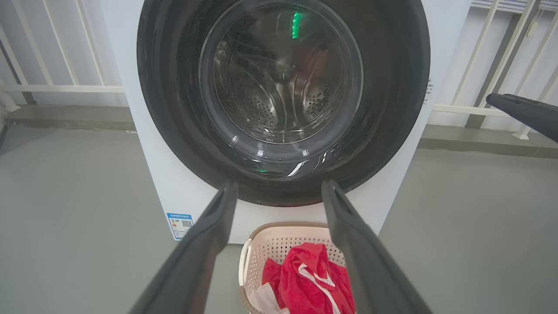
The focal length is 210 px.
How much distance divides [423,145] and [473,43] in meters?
0.638

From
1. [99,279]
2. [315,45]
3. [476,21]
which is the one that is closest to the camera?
[315,45]

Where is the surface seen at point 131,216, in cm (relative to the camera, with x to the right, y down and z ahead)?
(-54.2, 16.8, 76.5)

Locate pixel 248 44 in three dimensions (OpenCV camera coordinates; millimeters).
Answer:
(-58, -239, 397)

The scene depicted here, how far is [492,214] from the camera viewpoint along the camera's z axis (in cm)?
84.5

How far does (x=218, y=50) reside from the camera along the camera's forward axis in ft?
1.291

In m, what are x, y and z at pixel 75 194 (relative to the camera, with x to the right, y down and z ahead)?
(-0.847, 0.101, 0.849)

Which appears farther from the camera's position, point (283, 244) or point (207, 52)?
point (283, 244)

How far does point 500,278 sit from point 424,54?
0.732 m

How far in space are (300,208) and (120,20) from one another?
0.532 metres

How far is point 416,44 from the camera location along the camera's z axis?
12.33 inches

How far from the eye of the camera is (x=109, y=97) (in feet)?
4.819

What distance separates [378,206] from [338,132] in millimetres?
236

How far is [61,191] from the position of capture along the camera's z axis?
863mm

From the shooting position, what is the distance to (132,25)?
35.0 cm

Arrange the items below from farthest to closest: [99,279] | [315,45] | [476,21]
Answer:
[476,21]
[99,279]
[315,45]

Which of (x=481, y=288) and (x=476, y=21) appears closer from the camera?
(x=481, y=288)

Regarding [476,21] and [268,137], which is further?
[476,21]

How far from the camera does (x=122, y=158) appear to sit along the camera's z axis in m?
1.097

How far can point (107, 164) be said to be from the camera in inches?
41.05

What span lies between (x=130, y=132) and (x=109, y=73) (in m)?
0.415

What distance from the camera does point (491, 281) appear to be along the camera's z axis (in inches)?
23.64

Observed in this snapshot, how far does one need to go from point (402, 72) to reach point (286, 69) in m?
0.209
